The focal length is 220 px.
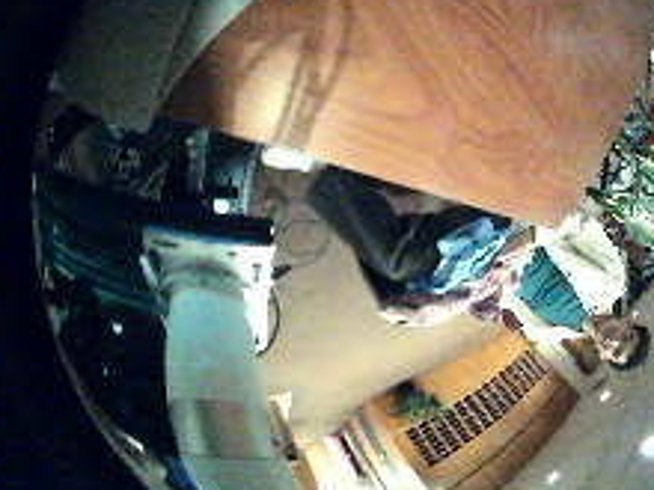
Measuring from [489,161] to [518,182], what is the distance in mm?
67

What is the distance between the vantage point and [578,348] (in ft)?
9.469

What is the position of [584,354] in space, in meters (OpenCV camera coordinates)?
(5.494, 3.235, 2.723)

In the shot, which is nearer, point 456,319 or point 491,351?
point 456,319

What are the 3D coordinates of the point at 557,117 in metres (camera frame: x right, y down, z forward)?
(0.216, -0.125, 0.113)

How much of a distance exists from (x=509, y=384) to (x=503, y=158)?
583.0 centimetres

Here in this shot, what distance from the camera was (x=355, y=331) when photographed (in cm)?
199.1

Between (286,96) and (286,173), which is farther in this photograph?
(286,173)

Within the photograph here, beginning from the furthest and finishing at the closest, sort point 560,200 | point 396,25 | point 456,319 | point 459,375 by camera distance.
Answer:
point 459,375 > point 456,319 > point 560,200 > point 396,25

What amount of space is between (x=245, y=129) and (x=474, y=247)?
540 millimetres

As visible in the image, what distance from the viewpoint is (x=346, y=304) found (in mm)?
1675

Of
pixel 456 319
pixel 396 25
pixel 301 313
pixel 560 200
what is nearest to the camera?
pixel 396 25

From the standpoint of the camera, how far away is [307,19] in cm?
7.6

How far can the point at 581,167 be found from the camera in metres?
0.169

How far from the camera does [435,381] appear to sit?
3915mm

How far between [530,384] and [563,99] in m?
6.070

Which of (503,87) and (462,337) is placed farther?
(462,337)

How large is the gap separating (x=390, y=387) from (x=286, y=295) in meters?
3.517

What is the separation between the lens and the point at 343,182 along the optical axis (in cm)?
68.0

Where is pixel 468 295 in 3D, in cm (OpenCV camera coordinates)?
(33.8, 14.4, 48.8)

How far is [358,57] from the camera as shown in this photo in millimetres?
90

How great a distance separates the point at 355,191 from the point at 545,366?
6177 millimetres

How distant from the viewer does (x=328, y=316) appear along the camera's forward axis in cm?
172.1
